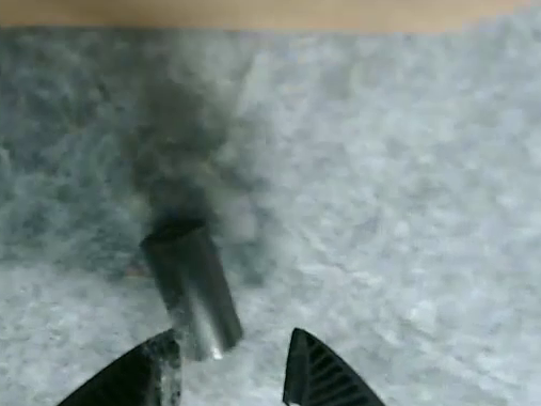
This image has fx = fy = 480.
Compute the real length of the sleeve.
(a) 3.8 cm
(b) 7.2 cm
a
What's the z-distance of the sleeve from the camera?
(a) 18.5 cm
(b) 5.3 cm
(c) 8.1 cm
(d) 12.2 cm
d
Determine the physical width of the sleeve.
1.7 cm
